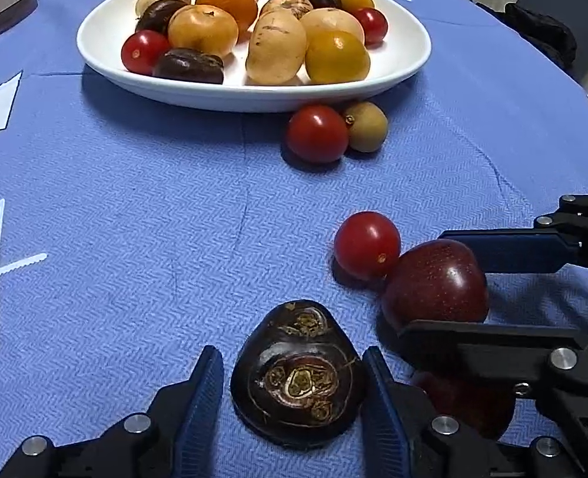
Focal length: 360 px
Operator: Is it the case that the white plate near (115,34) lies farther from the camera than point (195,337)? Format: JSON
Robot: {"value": true}
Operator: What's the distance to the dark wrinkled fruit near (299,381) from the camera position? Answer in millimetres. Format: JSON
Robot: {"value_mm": 102}
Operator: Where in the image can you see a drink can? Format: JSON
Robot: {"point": null}
